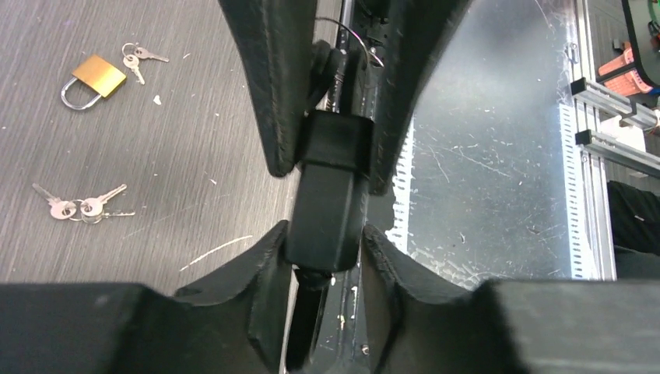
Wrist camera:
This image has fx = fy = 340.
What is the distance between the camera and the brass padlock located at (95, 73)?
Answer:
33.2 cm
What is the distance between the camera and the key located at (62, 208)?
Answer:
30.6 cm
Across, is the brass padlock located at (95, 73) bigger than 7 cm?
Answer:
no
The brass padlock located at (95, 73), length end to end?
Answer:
5.8 cm
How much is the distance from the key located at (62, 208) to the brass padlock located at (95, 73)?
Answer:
13.6 cm
